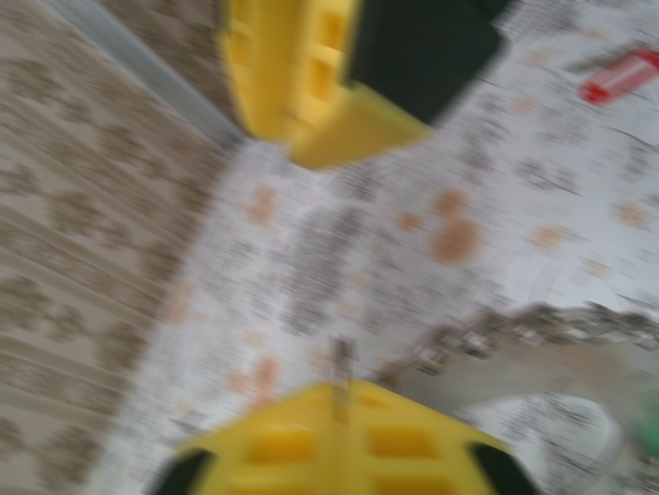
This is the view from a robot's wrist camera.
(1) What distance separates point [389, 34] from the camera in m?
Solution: 0.094 metres
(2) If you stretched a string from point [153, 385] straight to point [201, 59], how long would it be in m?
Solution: 0.520 metres
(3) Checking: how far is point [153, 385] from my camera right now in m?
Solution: 0.499 metres
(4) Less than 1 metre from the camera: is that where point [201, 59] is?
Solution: Yes
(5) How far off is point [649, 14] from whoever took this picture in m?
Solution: 0.309 metres
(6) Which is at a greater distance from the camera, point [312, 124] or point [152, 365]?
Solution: Point [152, 365]
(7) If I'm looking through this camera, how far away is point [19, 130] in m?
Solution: 0.554 metres
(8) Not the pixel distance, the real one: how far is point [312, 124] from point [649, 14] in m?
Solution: 0.346 metres
